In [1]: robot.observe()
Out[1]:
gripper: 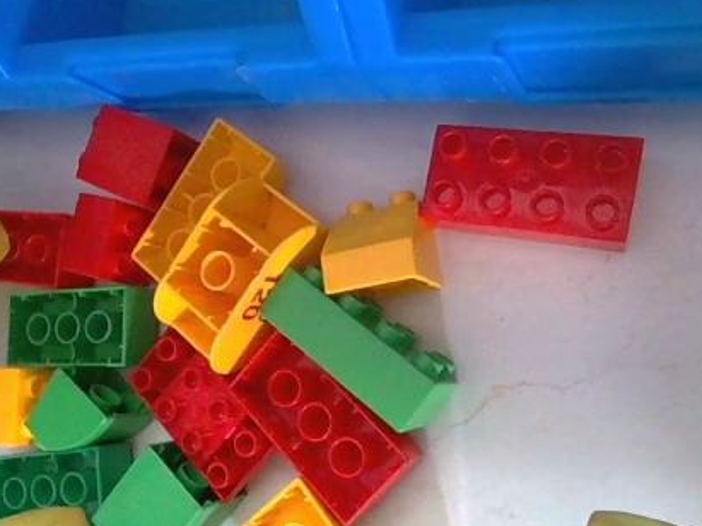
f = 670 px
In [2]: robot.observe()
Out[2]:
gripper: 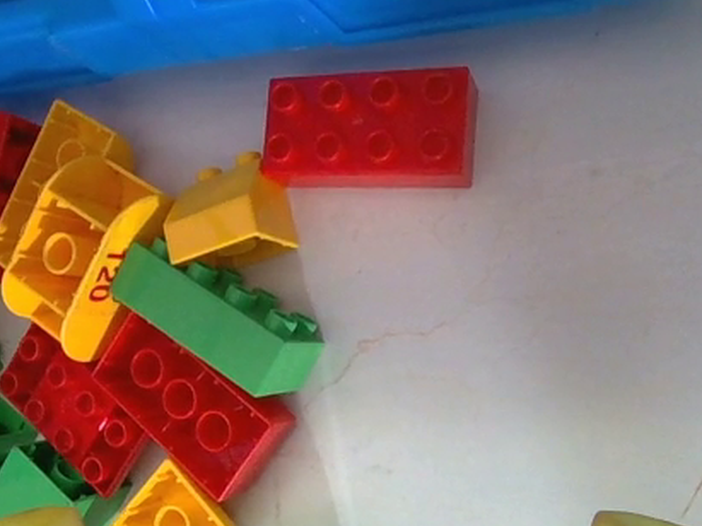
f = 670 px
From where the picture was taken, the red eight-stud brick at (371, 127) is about 0.198 meters away.
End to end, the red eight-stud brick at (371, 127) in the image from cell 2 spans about 0.064 meters.
